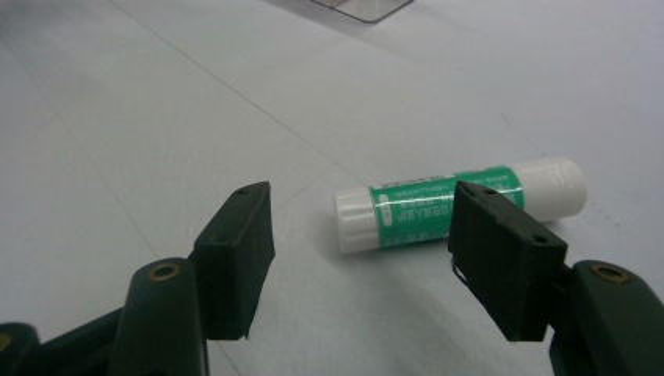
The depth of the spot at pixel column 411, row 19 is 26cm.
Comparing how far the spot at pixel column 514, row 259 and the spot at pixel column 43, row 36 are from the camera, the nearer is the spot at pixel column 514, row 259.
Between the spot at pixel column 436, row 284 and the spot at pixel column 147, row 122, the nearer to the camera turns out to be the spot at pixel column 436, row 284.
